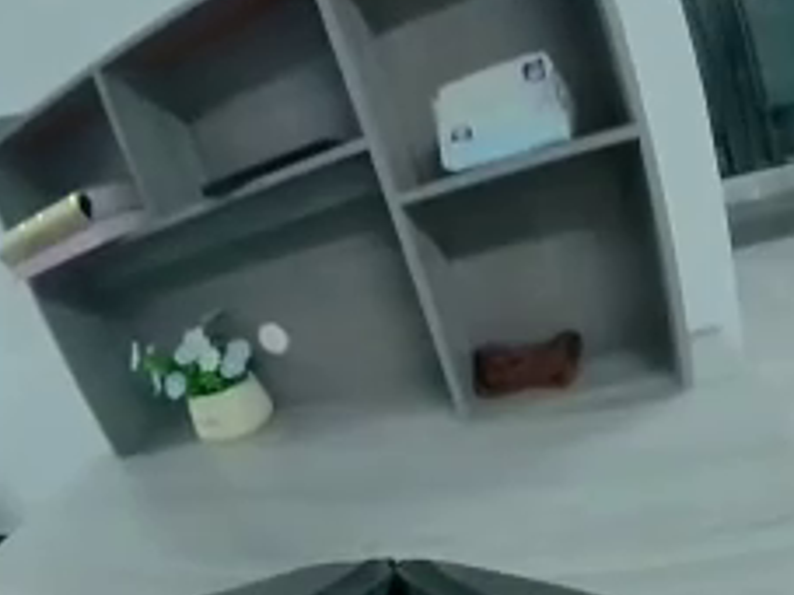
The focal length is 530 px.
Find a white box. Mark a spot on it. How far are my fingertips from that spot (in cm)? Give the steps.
Where the fingertips would meet: pixel (373, 546), depth: about 10.7 cm
White box: pixel (501, 117), depth: about 49.2 cm
Ahead = object depth - fingertip depth = 49.2 - 10.7 = 38.5 cm
Right of the fingertips: about 10.0 cm
Down from the fingertips: about -22.9 cm
Straight-line distance = sqrt(ahead^2 + right^2 + down^2) = sqrt(38.5^2 + 10.0^2 + (-22.9)^2) = 45.9 cm
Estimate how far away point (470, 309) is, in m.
0.671
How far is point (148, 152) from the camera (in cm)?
61.2
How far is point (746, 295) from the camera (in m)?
2.058
